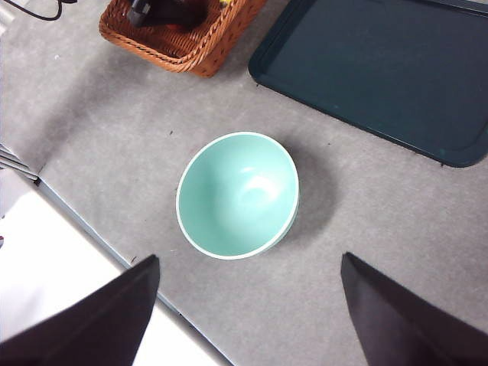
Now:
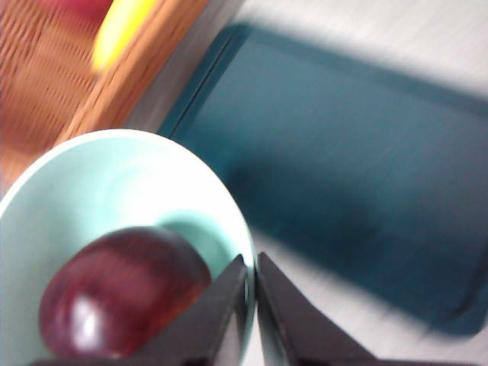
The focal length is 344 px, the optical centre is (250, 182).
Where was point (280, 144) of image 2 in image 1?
[347, 50]
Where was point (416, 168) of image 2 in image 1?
[447, 62]
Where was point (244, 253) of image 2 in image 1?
moved
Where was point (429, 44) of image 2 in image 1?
out of view
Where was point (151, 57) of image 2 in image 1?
out of view
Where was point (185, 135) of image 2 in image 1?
[278, 48]
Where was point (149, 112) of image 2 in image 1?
[254, 34]
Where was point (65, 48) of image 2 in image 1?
out of view
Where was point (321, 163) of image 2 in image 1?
[377, 61]
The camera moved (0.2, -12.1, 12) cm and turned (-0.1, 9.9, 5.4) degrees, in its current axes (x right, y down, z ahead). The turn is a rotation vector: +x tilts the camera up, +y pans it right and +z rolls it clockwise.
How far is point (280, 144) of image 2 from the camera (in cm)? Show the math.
Match in image 1: (347, 50)
Lens distortion: small
Without the rotation = (347, 50) rotated by (0.1, -9.9, -5.4) degrees = (273, 48)
Disparity in y = 48 - 144 = -96 px
Pixels from centre = 48 - 182 = -134 px
Depth = (focal length * move down - pixels from centre * move ahead) / disparity = (344 * (-12.1) - (-134) * 12) / (-96) = (-4162.4 - (-1608)) / (-96) = -2554.4 / (-96) = 26.6 cm
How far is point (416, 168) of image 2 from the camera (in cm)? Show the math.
Match in image 1: (447, 62)
Lens distortion: small
Without the rotation = (447, 62) rotated by (0.1, -9.9, -5.4) degrees = (364, 56)
Disparity in y = 56 - 168 = -112 px
Pixels from centre = 56 - 182 = -126 px
Depth = (focal length * move down - pixels from centre * move ahead) / disparity = (344 * (-12.1) - (-126) * 12) / (-112) = (-4162.4 - (-1512)) / (-112) = -2650.4 / (-112) = 23.7 cm
